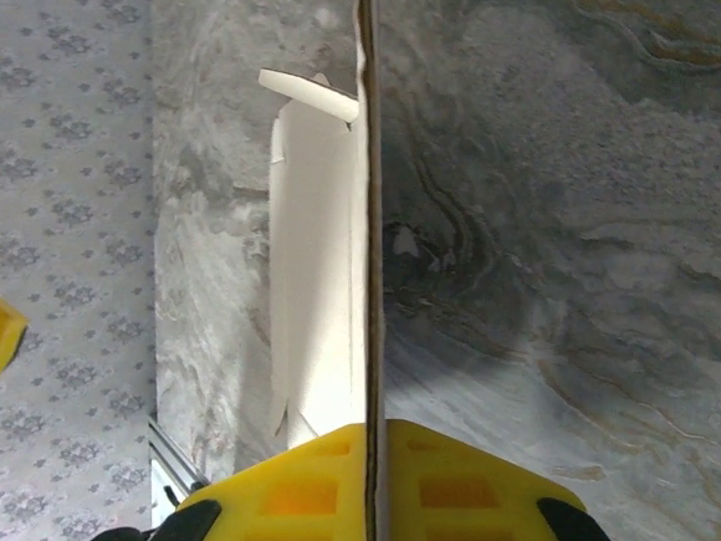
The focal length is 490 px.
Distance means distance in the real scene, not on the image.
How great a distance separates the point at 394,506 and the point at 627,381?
163mm

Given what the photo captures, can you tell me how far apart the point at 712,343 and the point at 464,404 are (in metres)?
0.124

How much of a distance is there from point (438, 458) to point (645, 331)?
14.8cm

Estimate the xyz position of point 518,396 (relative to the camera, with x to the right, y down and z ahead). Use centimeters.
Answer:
(7.6, 6.0, 23.2)

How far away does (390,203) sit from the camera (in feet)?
0.977

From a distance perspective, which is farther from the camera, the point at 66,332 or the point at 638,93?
the point at 66,332

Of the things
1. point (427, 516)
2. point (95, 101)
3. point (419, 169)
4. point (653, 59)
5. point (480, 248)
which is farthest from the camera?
point (95, 101)

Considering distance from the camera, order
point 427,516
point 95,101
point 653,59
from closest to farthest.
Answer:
point 427,516, point 653,59, point 95,101

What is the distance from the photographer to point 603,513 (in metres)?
0.202

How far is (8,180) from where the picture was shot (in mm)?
636

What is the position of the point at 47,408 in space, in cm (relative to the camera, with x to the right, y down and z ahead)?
(-43.5, 19.2, 68.4)

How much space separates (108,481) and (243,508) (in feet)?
2.695

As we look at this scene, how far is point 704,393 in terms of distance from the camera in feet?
0.558

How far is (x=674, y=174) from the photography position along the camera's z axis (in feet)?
0.572

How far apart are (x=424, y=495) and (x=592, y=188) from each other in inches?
6.63

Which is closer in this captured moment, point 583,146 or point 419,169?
point 583,146

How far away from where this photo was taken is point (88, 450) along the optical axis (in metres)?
0.720

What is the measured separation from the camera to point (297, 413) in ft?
1.295

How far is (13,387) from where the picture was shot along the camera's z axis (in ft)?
2.159

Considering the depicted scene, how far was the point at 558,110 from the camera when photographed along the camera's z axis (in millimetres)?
209

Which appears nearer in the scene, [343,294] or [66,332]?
[343,294]

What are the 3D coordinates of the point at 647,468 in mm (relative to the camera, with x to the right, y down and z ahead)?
(113, 78, 187)

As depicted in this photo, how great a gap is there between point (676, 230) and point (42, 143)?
0.743 meters
